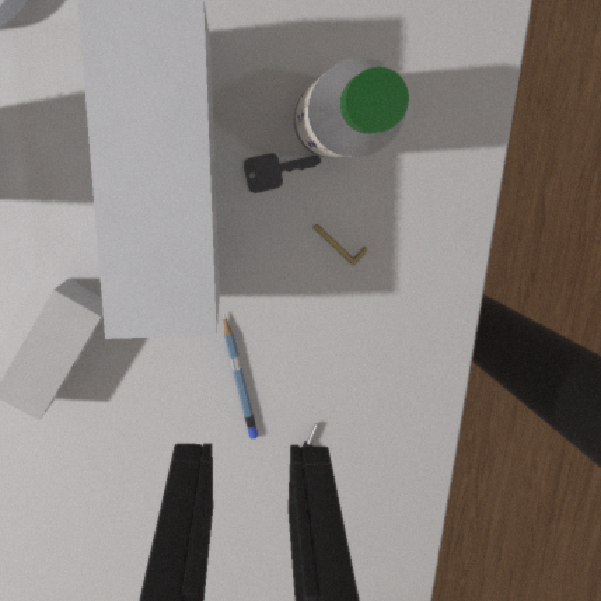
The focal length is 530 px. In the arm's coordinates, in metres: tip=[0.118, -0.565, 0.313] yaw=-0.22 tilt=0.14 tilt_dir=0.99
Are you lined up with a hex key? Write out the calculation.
Hex key: pixel (339, 248)
Spot straight below the gripper: (235, 246)
Gap right in the image ≈ 0.075 m
Gap up in the image ≈ -0.001 m
Image right, in the arm's axes = (cos(yaw), sin(yaw)) = (cos(-0.22), sin(-0.22)) = (0.976, -0.218)
Image up, in the arm's axes = (-sin(yaw), cos(yaw)) = (0.218, 0.976)
Move = gap right × image right + gap up × image up = 0.075 × (0.976, -0.218) + (-0.001) × (0.218, 0.976) = (0.073, -0.017) m
Goal = tip + move = (0.118, -0.565) + (0.073, -0.017) = (0.191, -0.582) m
Distance to move = √(0.073² + (-0.017)²) = 0.075 m
Lined up (within 0.02 m)? 0.075 ≥ 0.02, so no
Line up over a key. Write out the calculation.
Key: pixel (272, 170)
Spot straight below the gripper: (235, 246)
Gap right in the image ≈ 0.027 m
Gap up in the image ≈ 0.055 m
Image right, in the arm's axes = (cos(yaw), sin(yaw)) = (cos(-0.22), sin(-0.22)) = (0.976, -0.218)
Image up, in the arm's axes = (-sin(yaw), cos(yaw)) = (0.218, 0.976)
Move = gap right × image right + gap up × image up = 0.027 × (0.976, -0.218) + 0.055 × (0.218, 0.976) = (0.038, 0.048) m
Goal = tip + move = (0.118, -0.565) + (0.038, 0.048) = (0.156, -0.517) m
Distance to move = √(0.038² + 0.048²) = 0.061 m
Lined up before the move (within 0.02 m)? 0.061 ≥ 0.02, so no
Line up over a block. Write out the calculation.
Block: pixel (51, 349)
Spot straight below the gripper: (235, 246)
Gap right in the image ≈ -0.125 m
Gap up in the image ≈ -0.065 m
Image right, in the arm's axes = (cos(yaw), sin(yaw)) = (cos(-0.22), sin(-0.22)) = (0.976, -0.218)
Image up, in the arm's axes = (-sin(yaw), cos(yaw)) = (0.218, 0.976)
Move = gap right × image right + gap up × image up = -0.125 × (0.976, -0.218) + (-0.065) × (0.218, 0.976) = (-0.136, -0.036) m
Goal = tip + move = (0.118, -0.565) + (-0.136, -0.036) = (-0.018, -0.601) m
Distance to move = √((-0.136)² + (-0.036)²) = 0.141 m
Lined up before the move (within 0.02 m)? 0.141 ≥ 0.02, so no
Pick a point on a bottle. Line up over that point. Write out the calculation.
Bottle: pixel (352, 109)
Spot straight below the gripper: (235, 246)
Gap right in the image ≈ 0.055 m
Gap up in the image ≈ 0.085 m
Image right, in the arm's axes = (cos(yaw), sin(yaw)) = (cos(-0.22), sin(-0.22)) = (0.976, -0.218)
Image up, in the arm's axes = (-sin(yaw), cos(yaw)) = (0.218, 0.976)
Move = gap right × image right + gap up × image up = 0.055 × (0.976, -0.218) + 0.085 × (0.218, 0.976) = (0.072, 0.071) m
Goal = tip + move = (0.118, -0.565) + (0.072, 0.071) = (0.190, -0.494) m
Distance to move = √(0.072² + 0.071²) = 0.101 m
Lined up before the move (within 0.02 m)? 0.101 ≥ 0.02, so no
